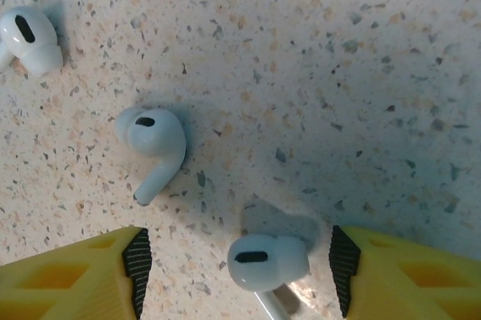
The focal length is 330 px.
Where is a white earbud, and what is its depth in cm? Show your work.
Position in the image: (26, 31)
Edge pixels: (24, 66), (27, 7)
Apparent size = √((27 − 24)² + (66 − 7)²) = 59 px
Physical size ≈ 1.9 cm
Distance = focal length × physical size ÷ apparent size = 330 × 1.9 ÷ 59 = 10.6 cm
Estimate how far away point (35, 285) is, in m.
0.066
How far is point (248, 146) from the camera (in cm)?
9.8
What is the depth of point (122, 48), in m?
0.106
